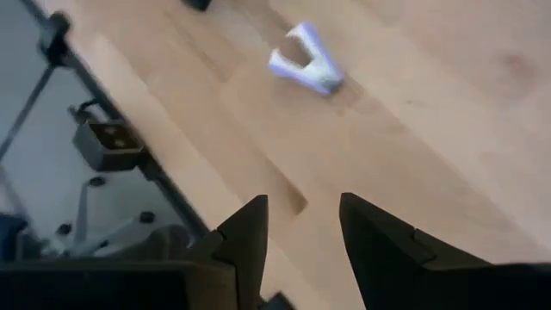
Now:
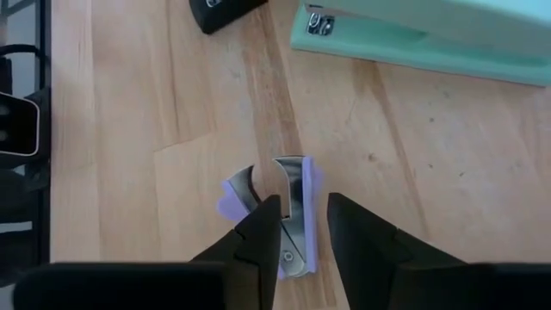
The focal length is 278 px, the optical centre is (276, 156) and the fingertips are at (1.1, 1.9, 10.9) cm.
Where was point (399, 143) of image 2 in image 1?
out of view
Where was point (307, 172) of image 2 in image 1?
[306, 30]
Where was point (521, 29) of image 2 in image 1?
out of view
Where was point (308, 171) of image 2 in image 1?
[306, 29]
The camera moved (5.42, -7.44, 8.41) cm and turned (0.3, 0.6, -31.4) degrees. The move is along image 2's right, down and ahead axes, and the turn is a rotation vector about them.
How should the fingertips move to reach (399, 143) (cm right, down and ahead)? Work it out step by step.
In image 1: out of view, so can't triangulate
Depth by eye ≈ 13.1 cm
Right of the camera = (x − centre x) × depth ÷ focal length = (399 − 276) × 13.1 ÷ 278 = 5.8 cm
Down from the camera = (y − centre y) × depth ÷ focal length = (143 − 156) × 13.1 ÷ 278 = -0.6 cm
From the fingertips = (right, down, depth) − fingertips = (5.8, -0.6, 13.1) − (1.1, 1.9, 10.9) = (4.7, -2.5, 2.2) cm
Would the fingertips close on that exact spot? no
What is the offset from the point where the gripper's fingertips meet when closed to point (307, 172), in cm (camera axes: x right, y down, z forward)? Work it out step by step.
In image 1: (306, 30)
Lens distortion: small
With the camera's turn undone = (306, 30) rotated by (-0.3, -0.6, 31.4) degrees = (364, 65)
Shift in y = 65 − 172 = -107 px
Pixels from centre = 65 − 156 = -91 px
Depth = (focal length × move down − pixels from centre × move ahead) ÷ shift = (278 × (-7.44) − (-91) × 8.41) ÷ (-107) = (-2068.32 − (-765.31)) ÷ (-107) = -1303.01 ÷ (-107) = 12.2 cm
Right of the camera = (x − centre x) × depth ÷ focal length = (307 − 276) × 12.2 ÷ 278 = 1.4 cm
Down from the camera = (y − centre y) × depth ÷ focal length = (172 − 156) × 12.2 ÷ 278 = 0.7 cm
From the fingertips = (right, down, depth) − fingertips = (1.4, 0.7, 12.2) − (1.1, 1.9, 10.9) = (0.3, -1.2, 1.3) cm
Would the fingertips close on that exact spot? no
